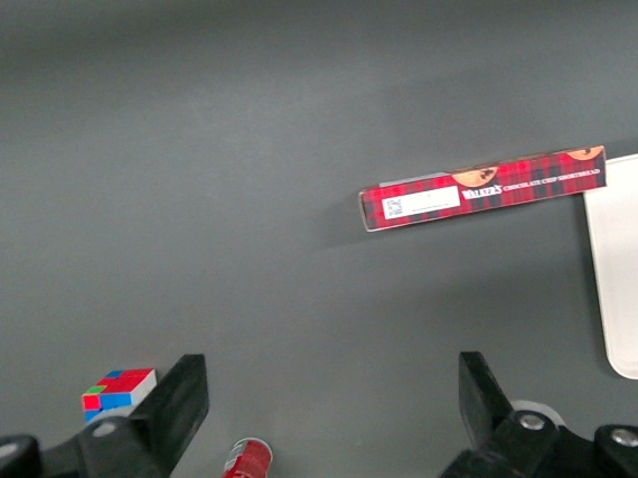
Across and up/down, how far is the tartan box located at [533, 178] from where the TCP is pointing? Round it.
Right 18 cm, up 4 cm
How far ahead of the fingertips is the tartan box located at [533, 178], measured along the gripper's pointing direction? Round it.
Approximately 26 cm
